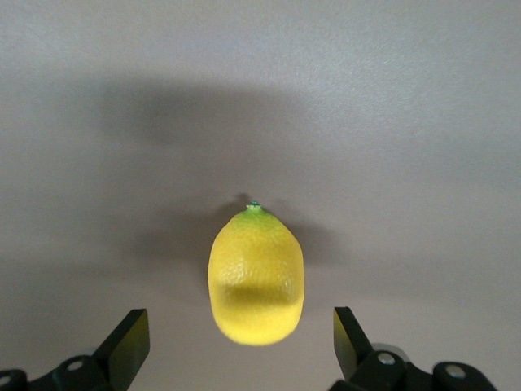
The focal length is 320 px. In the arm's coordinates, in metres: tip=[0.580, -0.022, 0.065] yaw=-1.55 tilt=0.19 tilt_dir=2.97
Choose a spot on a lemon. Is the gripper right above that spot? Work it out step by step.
Lemon: at (256, 266)
Going straight down, the gripper lands at: (242, 303)
Gap right in the image ~ 0.007 m
Gap up in the image ~ 0.020 m
Image right, in the arm's axes = (cos(yaw), sin(yaw)) = (cos(-1.55), sin(-1.55)) = (0.021, -1.000)
Image up, in the arm's axes = (-sin(yaw), cos(yaw)) = (1.000, 0.021)
Move = gap right * image right + gap up * image up = 0.007 * (0.021, -1.000) + 0.020 * (1.000, 0.021) = (0.020, -0.007) m
Goal = tip + move = (0.580, -0.022) + (0.020, -0.007) = (0.600, -0.029) m
Length of the move = sqrt(0.020**2 + (-0.007)**2) = 0.021 m
Lined up (within 0.02 m)? 0.021 >= 0.02, so no
